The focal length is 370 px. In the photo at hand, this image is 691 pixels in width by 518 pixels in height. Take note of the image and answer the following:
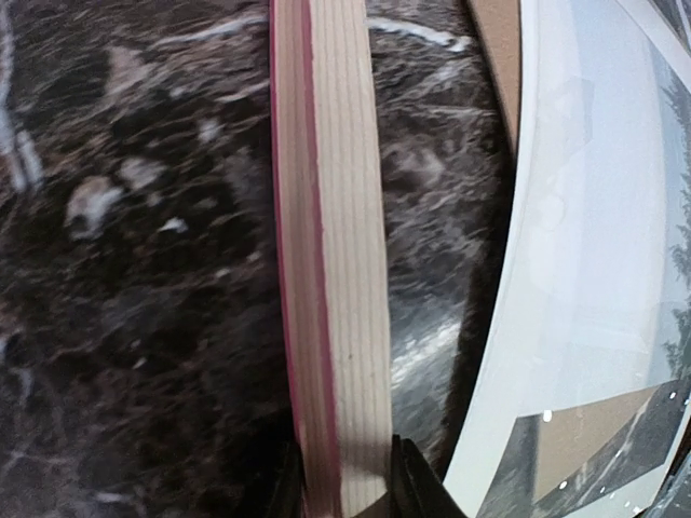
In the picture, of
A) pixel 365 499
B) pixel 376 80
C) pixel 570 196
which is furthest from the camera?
pixel 570 196

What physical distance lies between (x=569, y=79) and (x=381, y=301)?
0.130 metres

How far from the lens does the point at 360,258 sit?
0.249 ft

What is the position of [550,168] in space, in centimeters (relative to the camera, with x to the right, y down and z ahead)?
(7.8, -3.3, 11.7)

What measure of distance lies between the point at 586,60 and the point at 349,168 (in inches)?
5.67

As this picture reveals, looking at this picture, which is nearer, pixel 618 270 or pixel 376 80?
pixel 376 80

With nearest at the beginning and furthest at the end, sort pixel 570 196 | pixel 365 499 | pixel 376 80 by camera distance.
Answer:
pixel 365 499
pixel 376 80
pixel 570 196

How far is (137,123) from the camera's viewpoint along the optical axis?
0.259ft

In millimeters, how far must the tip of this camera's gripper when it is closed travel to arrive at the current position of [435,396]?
35

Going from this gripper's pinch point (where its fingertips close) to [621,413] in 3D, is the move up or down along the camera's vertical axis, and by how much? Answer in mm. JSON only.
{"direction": "down", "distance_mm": 29}

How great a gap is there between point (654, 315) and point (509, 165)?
0.142 meters

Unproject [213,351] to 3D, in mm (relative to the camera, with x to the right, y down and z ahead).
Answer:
(-31, 23, 88)

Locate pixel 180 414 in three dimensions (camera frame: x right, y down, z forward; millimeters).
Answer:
(-40, 40, 85)

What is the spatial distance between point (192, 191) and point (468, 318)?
0.088 m

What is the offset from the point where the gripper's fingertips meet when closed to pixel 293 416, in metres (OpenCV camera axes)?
(-0.014, -0.012, 0.002)

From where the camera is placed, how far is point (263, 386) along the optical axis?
0.302 ft

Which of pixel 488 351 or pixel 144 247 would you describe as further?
pixel 488 351

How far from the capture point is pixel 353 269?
0.076 meters

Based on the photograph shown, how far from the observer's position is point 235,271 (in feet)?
0.291

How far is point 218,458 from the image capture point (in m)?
0.089

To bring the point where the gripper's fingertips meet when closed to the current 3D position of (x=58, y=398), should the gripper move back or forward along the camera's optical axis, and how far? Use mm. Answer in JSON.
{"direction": "back", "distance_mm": 18}

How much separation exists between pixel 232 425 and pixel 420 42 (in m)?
0.127

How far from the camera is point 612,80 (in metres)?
0.134

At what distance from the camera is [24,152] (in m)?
0.069

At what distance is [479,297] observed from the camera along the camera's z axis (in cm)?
11.3

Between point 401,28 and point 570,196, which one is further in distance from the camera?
point 570,196

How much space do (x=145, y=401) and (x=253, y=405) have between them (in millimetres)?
29
